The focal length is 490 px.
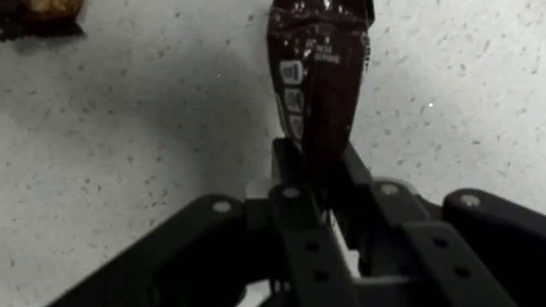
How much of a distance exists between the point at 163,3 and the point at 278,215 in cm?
10.5

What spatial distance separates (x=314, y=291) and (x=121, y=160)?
138mm

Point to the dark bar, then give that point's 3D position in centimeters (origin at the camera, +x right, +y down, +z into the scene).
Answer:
(324, 57), at (1.4, -2.6, 13.3)

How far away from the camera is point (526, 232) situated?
0.376 feet

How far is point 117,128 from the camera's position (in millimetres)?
196

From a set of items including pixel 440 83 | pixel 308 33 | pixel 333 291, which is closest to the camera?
pixel 333 291

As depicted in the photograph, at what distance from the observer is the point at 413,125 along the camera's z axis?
0.21 metres

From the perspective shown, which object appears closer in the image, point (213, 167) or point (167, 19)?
point (167, 19)

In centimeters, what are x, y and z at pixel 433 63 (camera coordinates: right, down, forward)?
(6.3, -3.6, 19.9)

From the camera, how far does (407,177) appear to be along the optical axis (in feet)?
0.72

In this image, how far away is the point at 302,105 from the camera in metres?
0.14

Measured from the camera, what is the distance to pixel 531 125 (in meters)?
0.21

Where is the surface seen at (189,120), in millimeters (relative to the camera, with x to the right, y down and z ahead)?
(-34, -14, 198)

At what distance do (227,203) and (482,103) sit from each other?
0.13 m

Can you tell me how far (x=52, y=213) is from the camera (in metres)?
0.21

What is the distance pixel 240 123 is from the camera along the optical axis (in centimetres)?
20.1

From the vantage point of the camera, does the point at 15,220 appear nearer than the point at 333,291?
No

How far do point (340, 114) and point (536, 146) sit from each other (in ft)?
0.40
